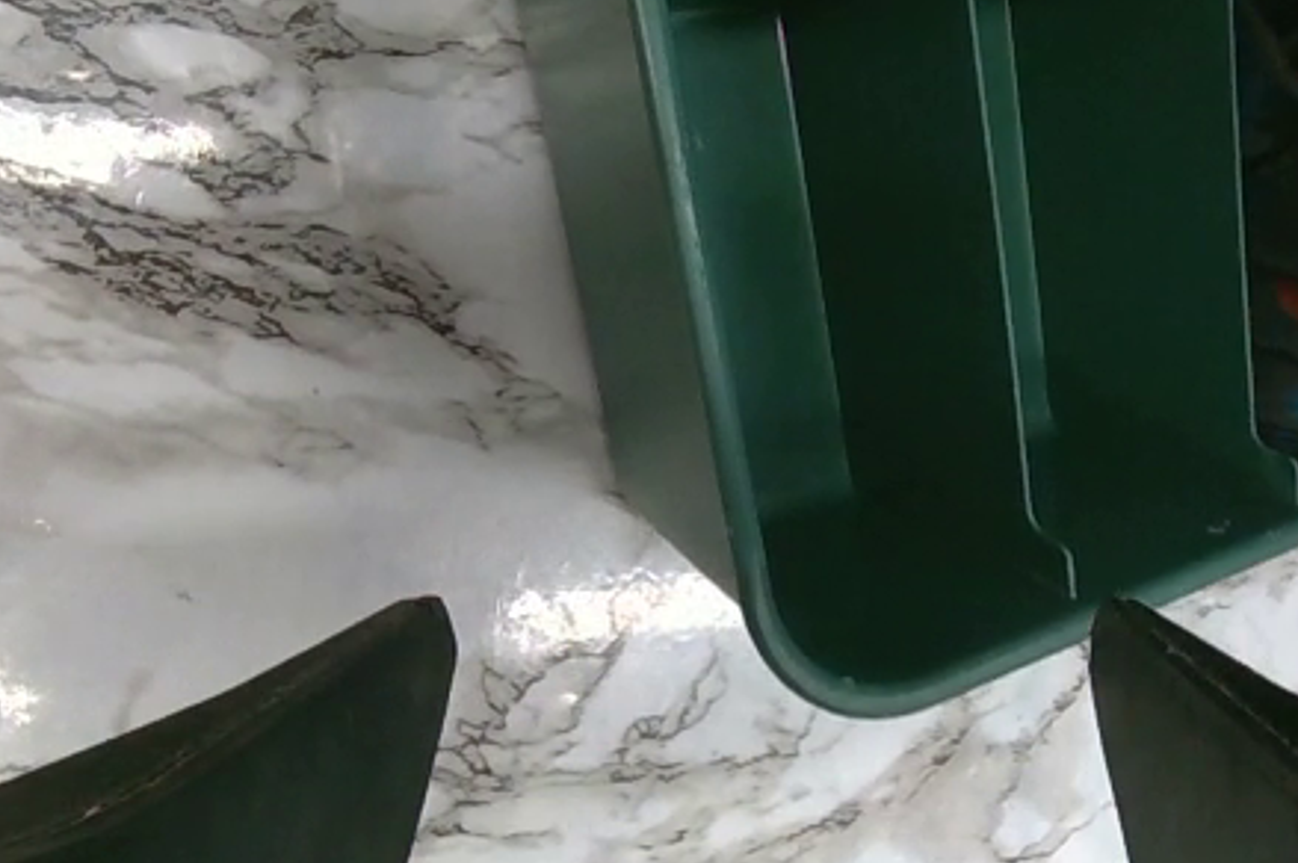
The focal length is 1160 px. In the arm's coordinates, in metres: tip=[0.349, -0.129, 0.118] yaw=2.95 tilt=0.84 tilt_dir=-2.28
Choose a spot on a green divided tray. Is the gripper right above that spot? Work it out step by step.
Green divided tray: pixel (879, 25)
Going straight down, the gripper lands at: (538, 500)
Gap right in the picture ≈ 0.053 m
Gap up in the picture ≈ 0.090 m
Picture right, in the arm's axes = (cos(yaw), sin(yaw)) = (cos(2.95), sin(2.95)) = (-0.982, 0.190)
Picture up, in the arm's axes = (-sin(yaw), cos(yaw)) = (-0.190, -0.982)
Move = gap right × picture right + gap up × picture up = 0.053 × (-0.982, 0.190) + 0.090 × (-0.190, -0.982) = (-0.069, -0.078) m
Target = tip + move = (0.349, -0.129) + (-0.069, -0.078) = (0.280, -0.207) m
Length of the move = √((-0.069)² + (-0.078)²) = 0.104 m
Lined up (within 0.02 m)? 0.104 ≥ 0.02, so no
